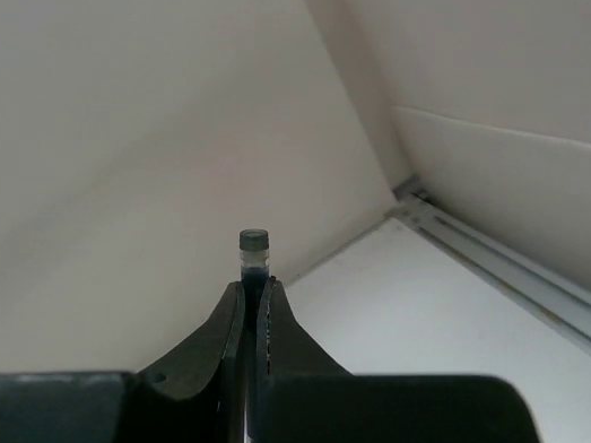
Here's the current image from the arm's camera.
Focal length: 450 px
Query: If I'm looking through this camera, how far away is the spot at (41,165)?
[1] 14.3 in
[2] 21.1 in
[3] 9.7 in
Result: [2]
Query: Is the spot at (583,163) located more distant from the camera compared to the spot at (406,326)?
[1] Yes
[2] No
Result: [2]
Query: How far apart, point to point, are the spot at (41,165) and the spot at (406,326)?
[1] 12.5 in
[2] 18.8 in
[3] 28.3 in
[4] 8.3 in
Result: [2]
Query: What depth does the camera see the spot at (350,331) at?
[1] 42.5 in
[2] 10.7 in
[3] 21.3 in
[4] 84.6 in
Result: [3]
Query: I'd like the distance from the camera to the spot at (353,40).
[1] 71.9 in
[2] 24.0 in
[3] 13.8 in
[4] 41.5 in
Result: [2]
